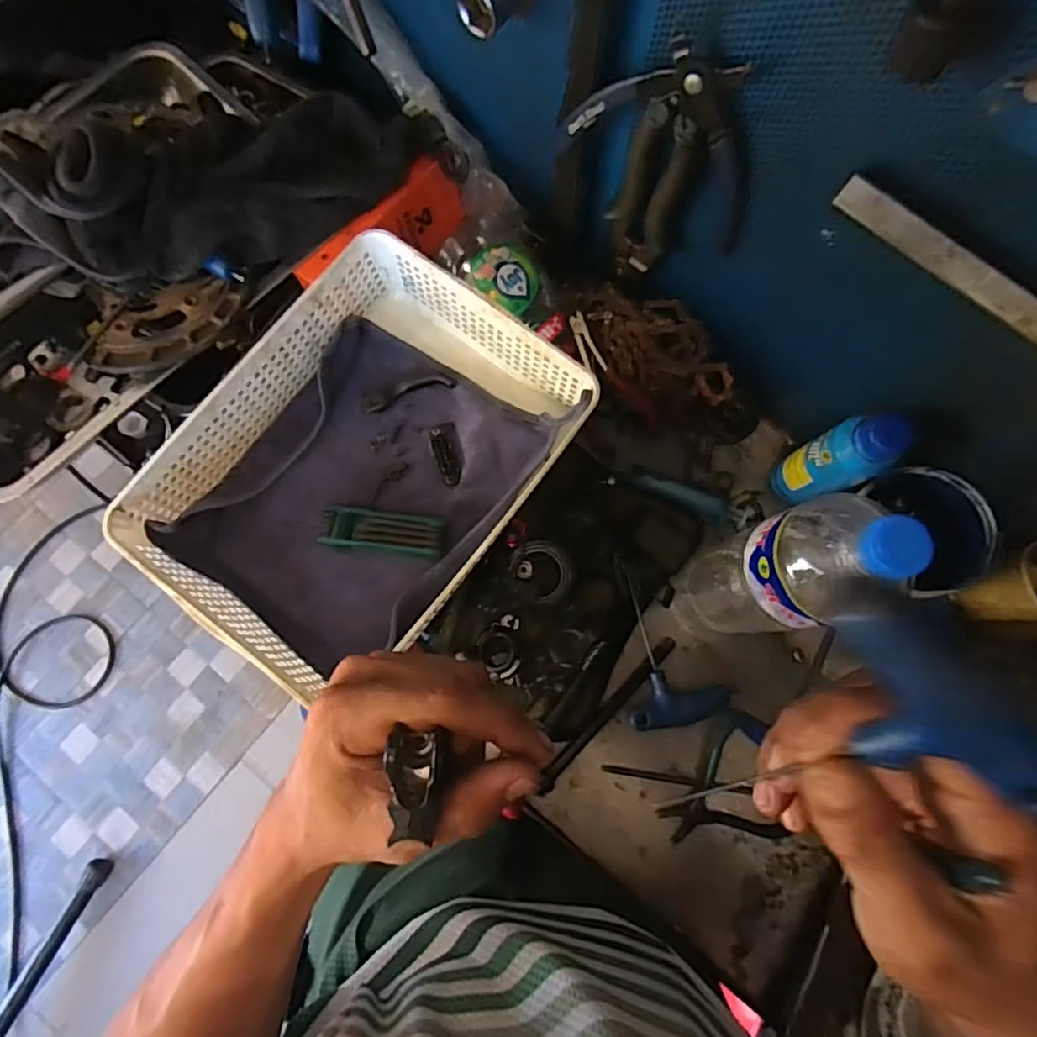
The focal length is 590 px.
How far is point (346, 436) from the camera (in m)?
0.46
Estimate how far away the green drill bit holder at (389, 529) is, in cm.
52.1
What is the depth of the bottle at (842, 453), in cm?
49.0
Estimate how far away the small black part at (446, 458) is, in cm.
53.4
